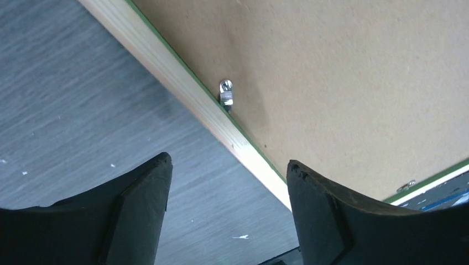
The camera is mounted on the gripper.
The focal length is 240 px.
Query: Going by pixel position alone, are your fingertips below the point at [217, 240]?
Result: no
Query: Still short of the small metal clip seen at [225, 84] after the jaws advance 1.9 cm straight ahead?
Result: yes
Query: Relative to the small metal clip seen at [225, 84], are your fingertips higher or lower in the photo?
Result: lower
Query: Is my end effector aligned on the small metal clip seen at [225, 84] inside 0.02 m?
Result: no
